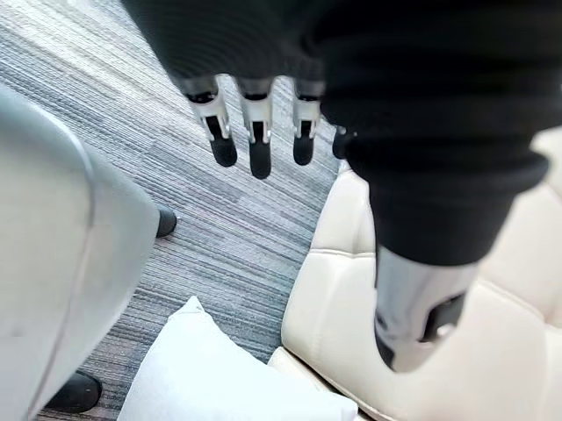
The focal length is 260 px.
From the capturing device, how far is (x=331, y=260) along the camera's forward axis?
0.50m

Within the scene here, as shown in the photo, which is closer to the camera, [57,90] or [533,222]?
[533,222]

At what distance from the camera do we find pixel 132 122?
0.54m

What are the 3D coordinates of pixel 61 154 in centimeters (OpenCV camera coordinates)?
(-11.7, -3.2, 13.7)

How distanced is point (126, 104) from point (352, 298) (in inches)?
22.28

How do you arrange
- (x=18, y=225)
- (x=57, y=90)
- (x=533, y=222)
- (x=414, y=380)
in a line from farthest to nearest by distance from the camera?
(x=57, y=90)
(x=533, y=222)
(x=414, y=380)
(x=18, y=225)

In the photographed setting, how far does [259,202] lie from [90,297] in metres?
0.50

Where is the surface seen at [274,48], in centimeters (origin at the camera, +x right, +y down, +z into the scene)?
(-0.4, -4.0, 6.2)

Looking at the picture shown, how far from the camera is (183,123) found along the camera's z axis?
584mm

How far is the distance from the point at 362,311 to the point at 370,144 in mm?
360

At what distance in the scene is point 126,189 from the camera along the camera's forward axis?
0.606 feet

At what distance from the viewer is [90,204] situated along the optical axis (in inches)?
5.90

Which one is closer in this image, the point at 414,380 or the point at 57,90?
the point at 414,380

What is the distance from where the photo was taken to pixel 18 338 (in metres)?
0.12

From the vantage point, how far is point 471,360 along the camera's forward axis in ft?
1.01

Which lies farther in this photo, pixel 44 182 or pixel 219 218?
pixel 219 218

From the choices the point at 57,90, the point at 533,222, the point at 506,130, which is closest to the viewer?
the point at 506,130

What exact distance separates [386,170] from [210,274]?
0.57m

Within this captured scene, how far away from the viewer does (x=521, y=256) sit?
365 mm

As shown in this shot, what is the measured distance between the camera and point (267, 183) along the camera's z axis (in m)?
0.66

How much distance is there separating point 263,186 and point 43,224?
1.757 feet

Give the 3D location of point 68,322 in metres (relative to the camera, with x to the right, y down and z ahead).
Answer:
(-0.120, 0.057, 0.143)

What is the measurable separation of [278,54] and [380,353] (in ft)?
0.33
